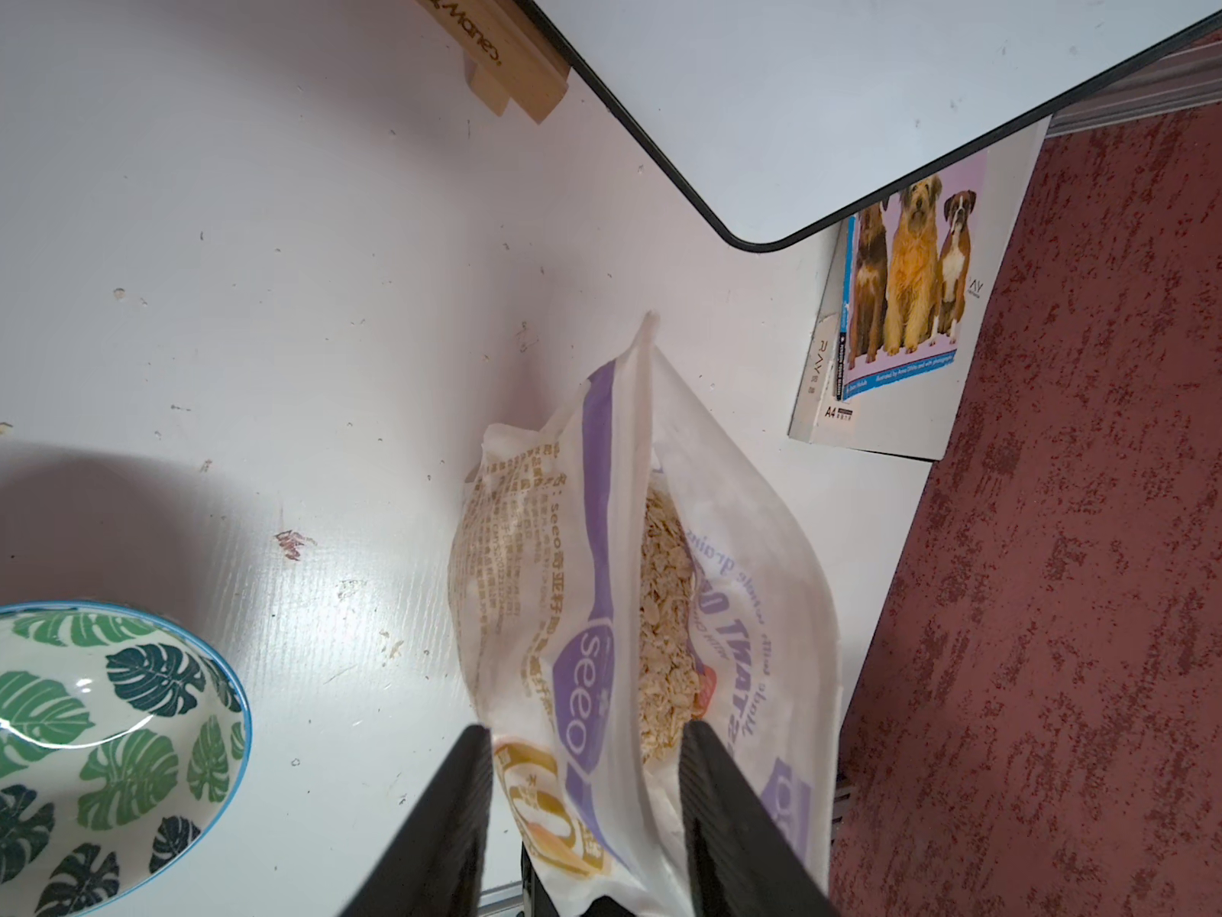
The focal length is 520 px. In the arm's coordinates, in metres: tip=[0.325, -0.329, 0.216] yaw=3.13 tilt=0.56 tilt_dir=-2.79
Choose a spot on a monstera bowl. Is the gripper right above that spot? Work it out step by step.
Monstera bowl: at (54, 724)
Going straight down, the gripper lands at: (385, 462)
Error right in the image ~ -0.140 m
Error up in the image ~ -0.081 m
Image right, in the arm's axes = (cos(yaw), sin(yaw)) = (cos(3.13), sin(3.13)) = (-1.000, 0.012)
Image up, in the arm's axes = (-sin(yaw), cos(yaw)) = (-0.012, -1.000)
Move = error right * image right + error up * image up = -0.140 * (-1.000, 0.012) + (-0.081) * (-0.012, -1.000) = (0.141, 0.079) m
New position = tip + move = (0.325, -0.329) + (0.141, 0.079) = (0.466, -0.250) m
Distance to move = sqrt(0.141**2 + 0.079**2) = 0.162 m
Lined up (within 0.02 m)? 0.162 >= 0.02, so no
